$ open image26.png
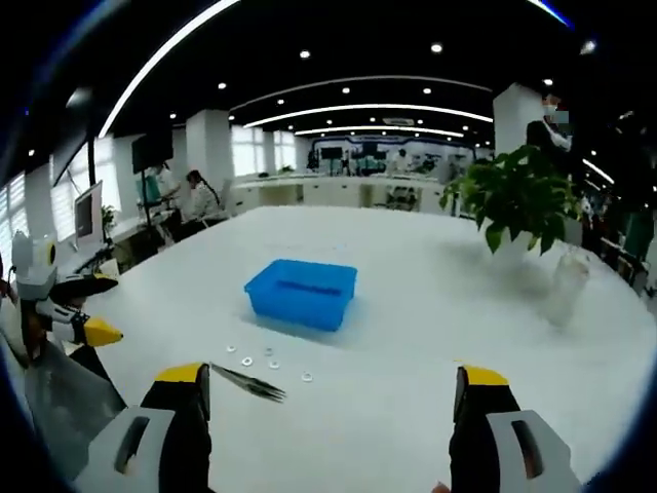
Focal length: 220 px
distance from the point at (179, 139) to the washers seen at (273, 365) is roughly 202 in
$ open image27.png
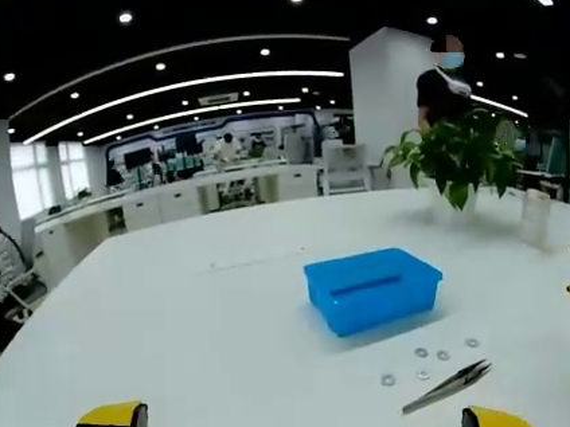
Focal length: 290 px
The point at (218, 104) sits 198 in from the camera.
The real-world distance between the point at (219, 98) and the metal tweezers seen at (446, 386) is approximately 217 in.
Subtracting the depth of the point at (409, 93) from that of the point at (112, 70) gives 20 in.
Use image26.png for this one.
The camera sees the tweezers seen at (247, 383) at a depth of 9 in.
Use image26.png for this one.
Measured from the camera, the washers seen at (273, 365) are 10 in away.
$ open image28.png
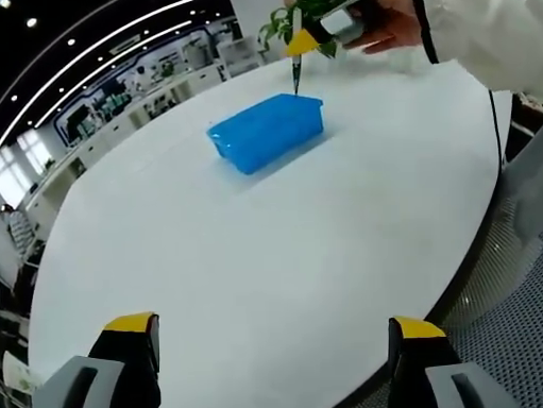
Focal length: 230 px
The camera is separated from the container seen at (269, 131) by 12 in.
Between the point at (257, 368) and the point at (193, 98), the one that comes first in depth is the point at (257, 368).
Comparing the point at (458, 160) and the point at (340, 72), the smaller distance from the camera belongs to the point at (458, 160).
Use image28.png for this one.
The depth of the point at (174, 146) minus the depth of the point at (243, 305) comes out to 13 in.
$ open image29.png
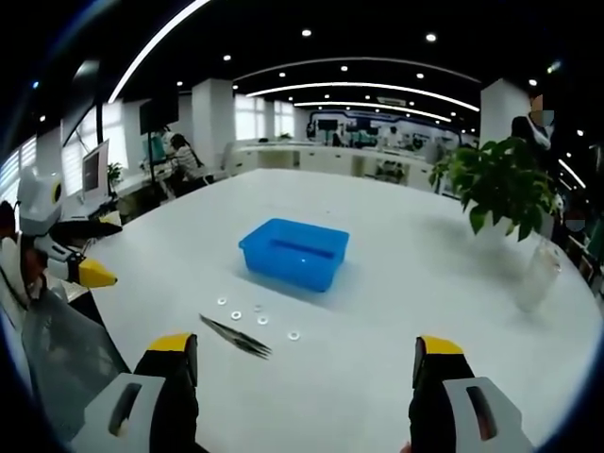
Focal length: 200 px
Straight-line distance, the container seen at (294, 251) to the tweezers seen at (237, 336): 8 in.
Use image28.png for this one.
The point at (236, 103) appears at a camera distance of 24 in.
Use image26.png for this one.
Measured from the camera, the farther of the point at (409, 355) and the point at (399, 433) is the point at (409, 355).
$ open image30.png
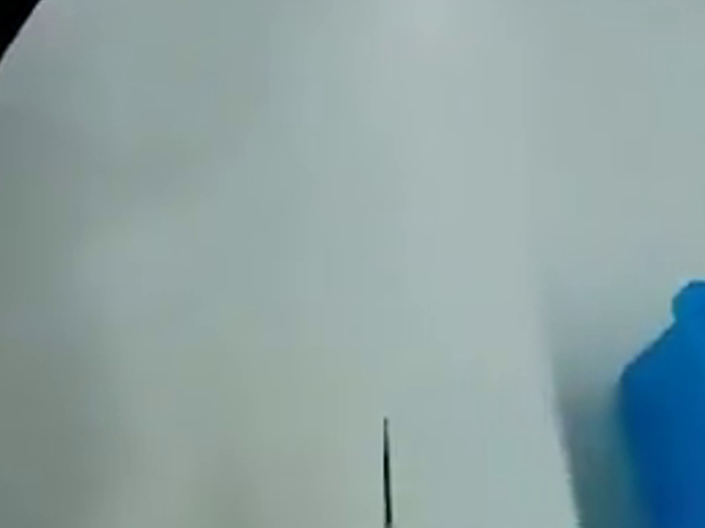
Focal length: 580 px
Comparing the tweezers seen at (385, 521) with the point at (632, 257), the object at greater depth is the point at (632, 257).
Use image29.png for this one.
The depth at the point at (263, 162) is 127 in.
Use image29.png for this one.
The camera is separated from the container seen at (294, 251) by 16 in.
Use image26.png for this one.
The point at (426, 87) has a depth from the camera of 98 in.
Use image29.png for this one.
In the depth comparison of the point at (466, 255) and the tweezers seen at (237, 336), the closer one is the tweezers seen at (237, 336).
